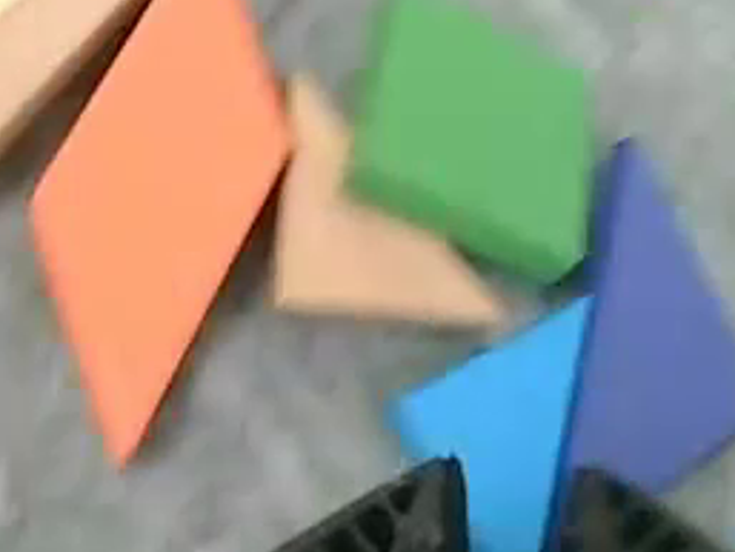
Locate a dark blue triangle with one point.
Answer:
(653,341)

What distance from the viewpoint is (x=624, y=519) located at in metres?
0.121

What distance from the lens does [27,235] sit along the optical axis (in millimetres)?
174

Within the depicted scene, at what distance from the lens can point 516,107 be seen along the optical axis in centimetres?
18.9

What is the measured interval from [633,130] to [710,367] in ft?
0.140

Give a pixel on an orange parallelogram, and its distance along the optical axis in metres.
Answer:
(153,184), 0.171 metres

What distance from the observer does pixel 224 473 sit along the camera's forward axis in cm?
17.2

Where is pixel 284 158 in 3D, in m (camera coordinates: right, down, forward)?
(-0.011, -0.016, 0.179)

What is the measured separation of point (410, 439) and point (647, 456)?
3.5 cm

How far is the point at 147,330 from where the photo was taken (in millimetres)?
165

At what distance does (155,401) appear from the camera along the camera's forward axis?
0.163 meters

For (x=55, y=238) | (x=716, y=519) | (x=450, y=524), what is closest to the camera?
(x=450, y=524)

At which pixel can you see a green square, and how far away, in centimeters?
(473, 138), 18.3 centimeters

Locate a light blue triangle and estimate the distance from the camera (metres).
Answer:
[501,421], 0.177 metres

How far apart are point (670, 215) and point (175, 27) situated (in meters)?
0.078

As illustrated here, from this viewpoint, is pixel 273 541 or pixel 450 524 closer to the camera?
pixel 450 524

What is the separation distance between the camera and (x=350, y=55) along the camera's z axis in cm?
19.6

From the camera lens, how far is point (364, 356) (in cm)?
18.3

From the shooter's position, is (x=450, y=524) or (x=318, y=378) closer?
(x=450, y=524)

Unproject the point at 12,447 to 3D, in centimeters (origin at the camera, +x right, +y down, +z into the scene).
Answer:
(-4.2, 2.1, 16.5)

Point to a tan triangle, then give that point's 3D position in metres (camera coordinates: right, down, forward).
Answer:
(358, 253), at (-0.001, -0.003, 0.180)
